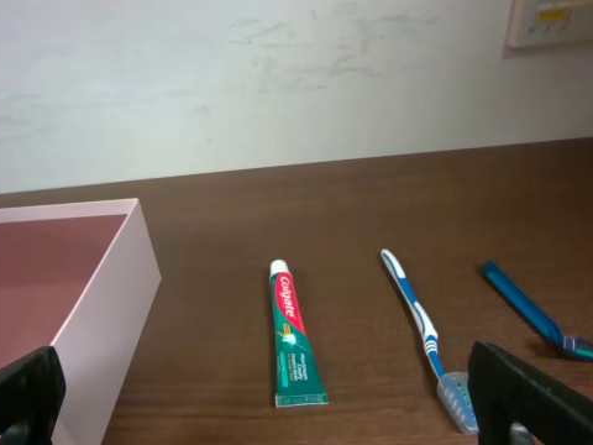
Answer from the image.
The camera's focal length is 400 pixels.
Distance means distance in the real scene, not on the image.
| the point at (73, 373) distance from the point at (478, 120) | 61.7cm |
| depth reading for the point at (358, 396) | 27.7cm |
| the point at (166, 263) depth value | 41.9cm |
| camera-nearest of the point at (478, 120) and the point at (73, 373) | the point at (73, 373) |
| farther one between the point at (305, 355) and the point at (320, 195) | the point at (320, 195) |
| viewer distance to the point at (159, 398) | 27.7cm |
